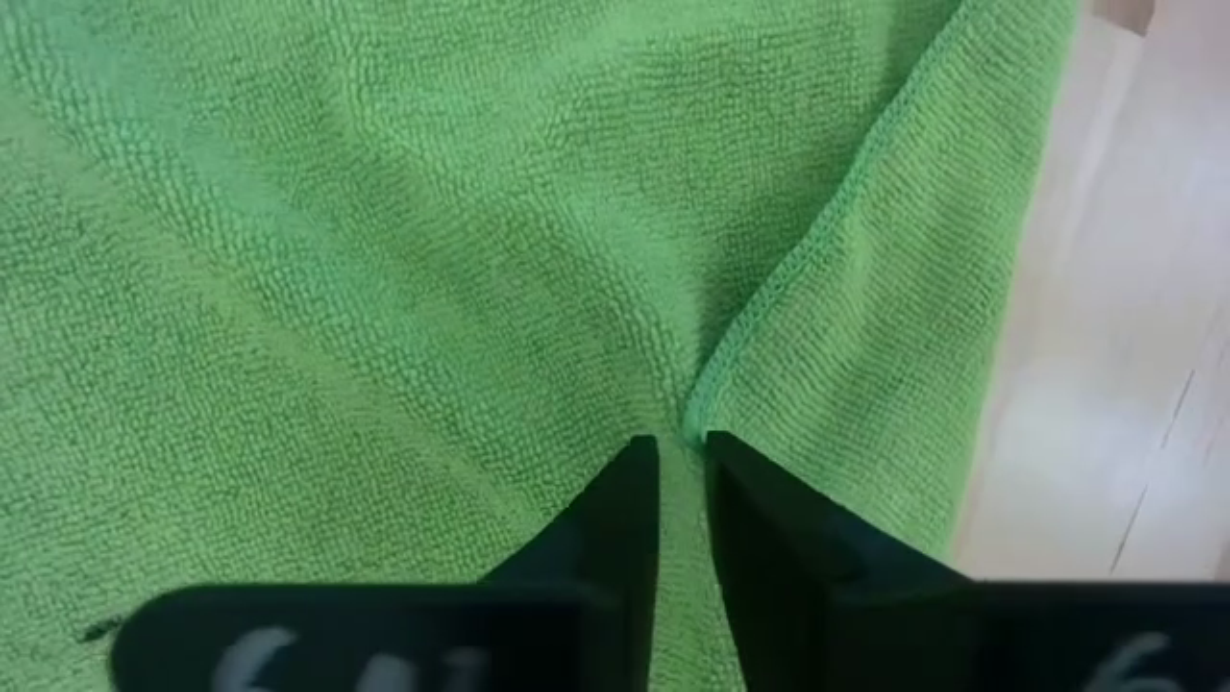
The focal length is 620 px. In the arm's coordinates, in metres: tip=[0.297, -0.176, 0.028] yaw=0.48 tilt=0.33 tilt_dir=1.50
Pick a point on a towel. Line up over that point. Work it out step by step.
Towel: at (677, 427)
Spot straight below the gripper: (648, 435)
Gap right in the picture ≈ 0.006 m
Gap up in the picture ≈ 0.001 m
Picture right, in the arm's axes = (cos(yaw), sin(yaw)) = (cos(0.48), sin(0.48)) = (0.887, 0.462)
Picture up, in the arm's axes = (-sin(yaw), cos(yaw)) = (-0.462, 0.887)
Move = gap right × picture right + gap up × picture up = 0.006 × (0.887, 0.462) + 0.001 × (-0.462, 0.887) = (0.005, 0.004) m
Target = tip + move = (0.297, -0.176) + (0.005, 0.004) = (0.302, -0.172) m
Length of the move = √(0.005² + 0.004²) = 0.006 m
Lined up before the move (within 0.02 m)? 0.006 < 0.02, so yes
